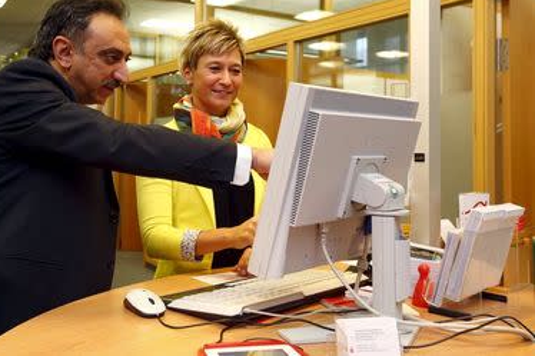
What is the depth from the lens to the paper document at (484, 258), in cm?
126.4
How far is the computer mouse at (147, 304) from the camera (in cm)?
122.8
